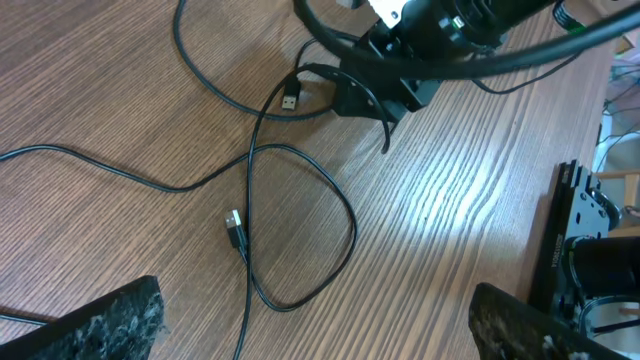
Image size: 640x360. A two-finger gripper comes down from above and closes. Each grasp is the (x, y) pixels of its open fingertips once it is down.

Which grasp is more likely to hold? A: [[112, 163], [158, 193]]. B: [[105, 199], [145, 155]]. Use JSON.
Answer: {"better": "B", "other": "too_narrow"}

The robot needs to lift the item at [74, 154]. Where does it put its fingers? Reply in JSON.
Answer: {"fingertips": [[116, 192], [132, 160]]}

